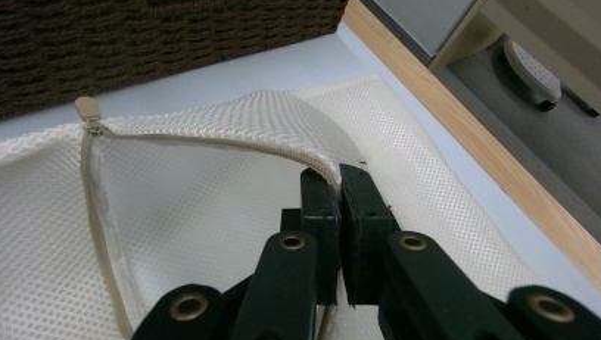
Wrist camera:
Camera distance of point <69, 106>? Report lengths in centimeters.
~25.9 cm

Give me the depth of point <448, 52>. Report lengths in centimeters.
~135.0 cm

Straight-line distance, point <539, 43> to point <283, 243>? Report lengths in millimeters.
~1384 mm

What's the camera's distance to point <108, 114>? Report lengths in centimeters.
~26.5 cm

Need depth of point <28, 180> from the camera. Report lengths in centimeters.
~18.8 cm

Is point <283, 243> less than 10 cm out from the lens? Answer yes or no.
yes

